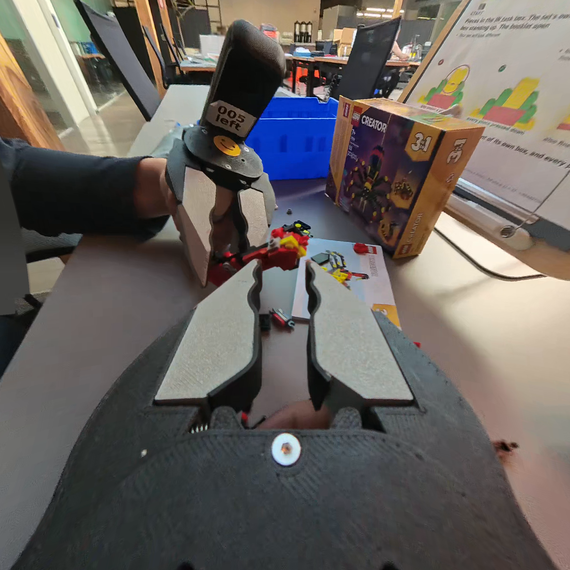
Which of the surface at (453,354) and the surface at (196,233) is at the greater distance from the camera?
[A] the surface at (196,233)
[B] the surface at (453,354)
[B] the surface at (453,354)
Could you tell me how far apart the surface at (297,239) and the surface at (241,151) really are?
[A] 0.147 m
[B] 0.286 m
[A] 0.147 m
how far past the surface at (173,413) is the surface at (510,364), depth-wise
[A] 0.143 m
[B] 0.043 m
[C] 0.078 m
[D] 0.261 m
[A] 0.143 m
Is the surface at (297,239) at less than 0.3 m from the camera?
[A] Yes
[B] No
[A] Yes
